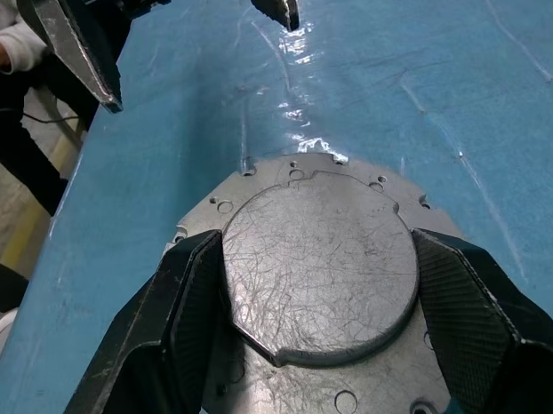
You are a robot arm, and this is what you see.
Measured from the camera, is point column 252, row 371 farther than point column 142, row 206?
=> no
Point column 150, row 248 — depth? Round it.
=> 19 centimeters
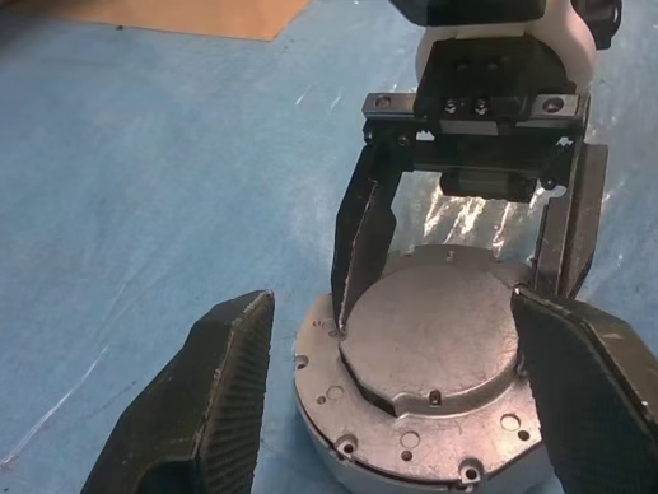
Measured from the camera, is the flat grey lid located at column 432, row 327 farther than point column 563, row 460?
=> yes
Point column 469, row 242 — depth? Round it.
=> 25 centimeters
